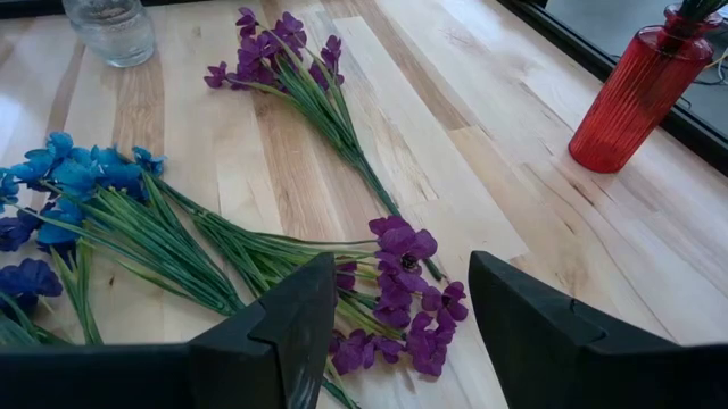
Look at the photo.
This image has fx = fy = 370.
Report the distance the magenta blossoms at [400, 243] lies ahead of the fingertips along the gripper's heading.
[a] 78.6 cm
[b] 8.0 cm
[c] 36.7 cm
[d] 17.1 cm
[b]
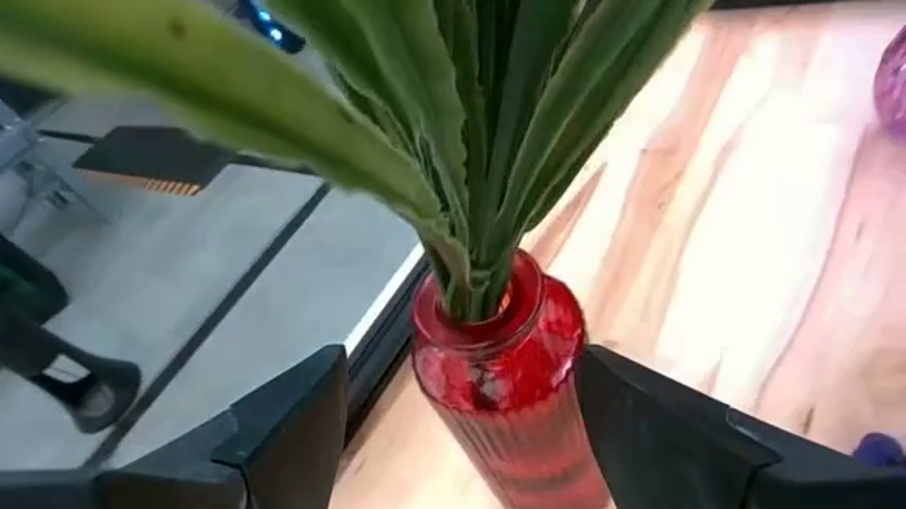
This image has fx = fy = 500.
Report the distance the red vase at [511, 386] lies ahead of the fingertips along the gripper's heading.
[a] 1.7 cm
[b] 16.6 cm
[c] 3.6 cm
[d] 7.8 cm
[a]
